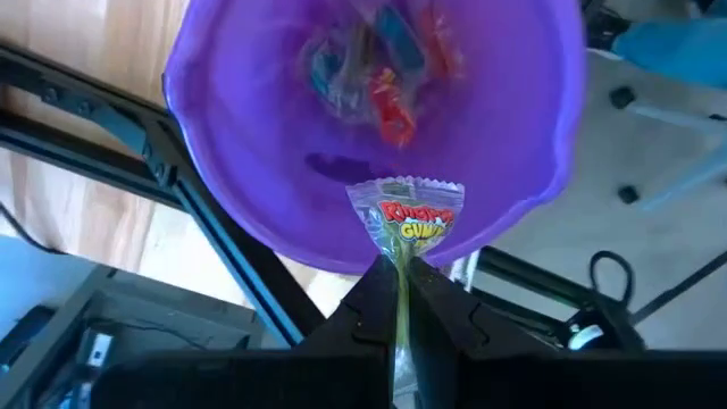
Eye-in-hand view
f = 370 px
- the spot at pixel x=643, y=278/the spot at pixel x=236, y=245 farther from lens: the spot at pixel x=643, y=278
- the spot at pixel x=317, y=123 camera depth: 9.9 in
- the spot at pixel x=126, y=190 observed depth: 11.7 in
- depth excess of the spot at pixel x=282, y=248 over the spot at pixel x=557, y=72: 1.7 in
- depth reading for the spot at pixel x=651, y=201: 52.0 in
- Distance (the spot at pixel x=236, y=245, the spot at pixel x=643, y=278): 74.7 in
